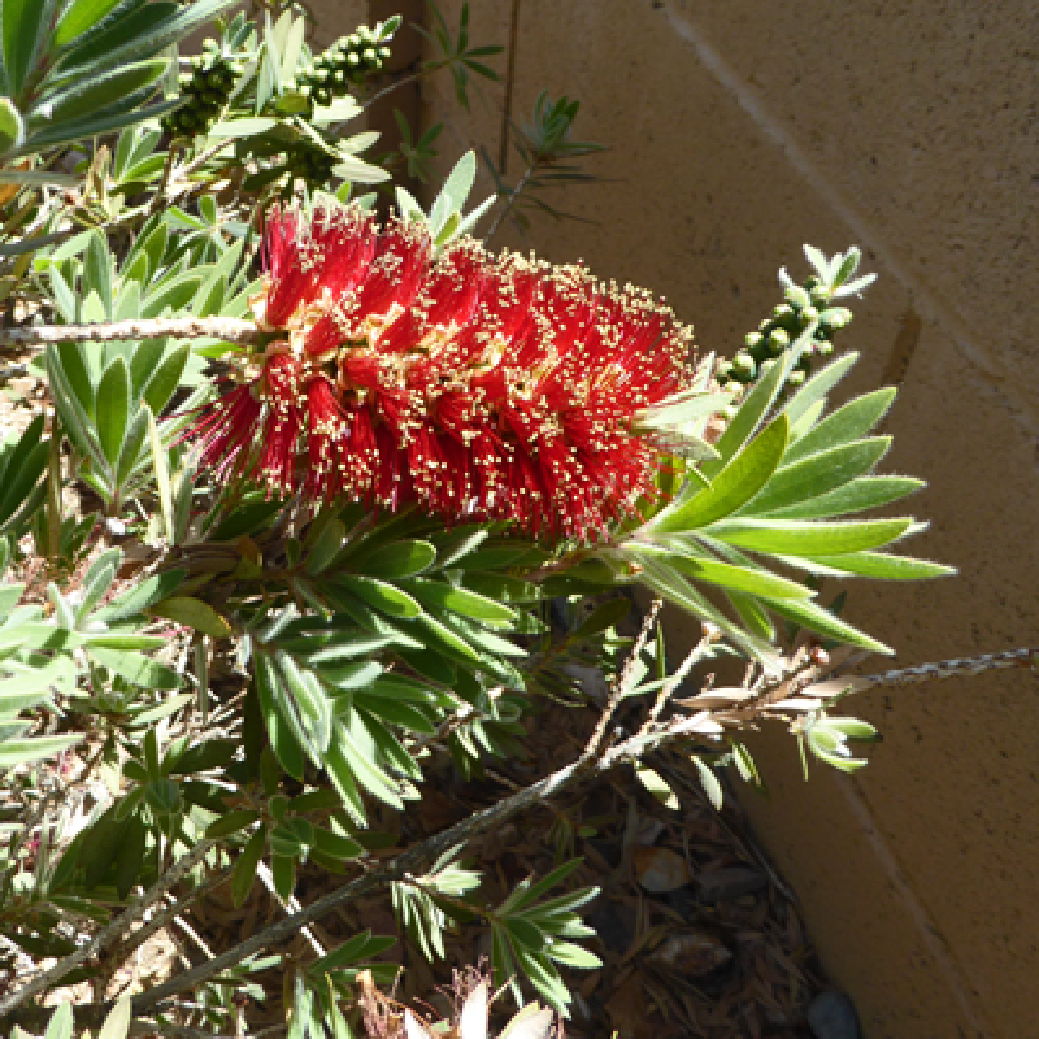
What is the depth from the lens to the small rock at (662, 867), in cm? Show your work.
Opposite edges: (635, 870), (689, 870)
Physical size parallel to the image plane ≈ 2.1 cm
Size in pixels = 689 − 635 = 54 px
Focal length ≈ 1410 px
Depth = focal length × physical size / size in pixels = 1410 × 2.1 / 54 = 54.8 cm
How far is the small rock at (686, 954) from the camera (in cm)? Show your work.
Opposite edges: (651, 955), (732, 955)
Physical size parallel to the image plane ≈ 3.1 cm
Size in pixels = 732 − 651 = 81 px
Depth = focal length × physical size / size in pixels = 1410 × 3.1 / 81 = 54.0 cm
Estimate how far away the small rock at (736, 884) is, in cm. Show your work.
Opposite edges: (697, 890), (768, 878)
Physical size parallel to the image plane ≈ 2.9 cm
Size in pixels = √((768 − 697)² + (890 − 878)²) = 72 px
Depth = focal length × physical size / size in pixels = 1410 × 2.9 / 72 = 56.8 cm
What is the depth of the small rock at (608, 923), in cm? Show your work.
Opposite edges: (612, 900), (612, 952)
Physical size parallel to the image plane ≈ 2.0 cm
Size in pixels = 952 − 900 = 52 px
Depth = focal length × physical size / size in pixels = 1410 × 2.0 / 52 = 54.2 cm
